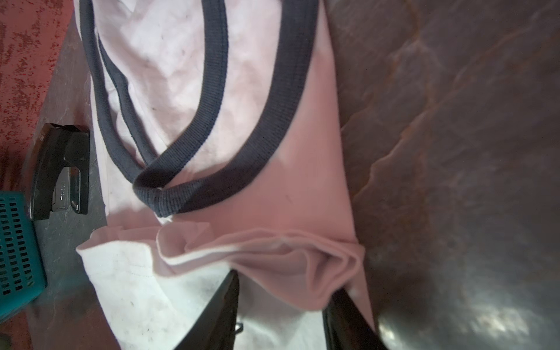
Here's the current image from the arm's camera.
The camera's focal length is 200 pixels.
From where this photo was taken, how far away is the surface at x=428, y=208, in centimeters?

7.5

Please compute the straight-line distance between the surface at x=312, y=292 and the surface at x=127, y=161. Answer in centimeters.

16.7

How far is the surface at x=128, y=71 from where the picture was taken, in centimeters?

14.2

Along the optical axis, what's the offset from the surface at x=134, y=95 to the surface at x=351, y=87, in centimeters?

-6.9

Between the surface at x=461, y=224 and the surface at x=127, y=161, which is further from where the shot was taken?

surface at x=127, y=161

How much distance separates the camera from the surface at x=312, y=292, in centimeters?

7.9

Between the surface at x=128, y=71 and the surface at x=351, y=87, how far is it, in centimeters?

15.4

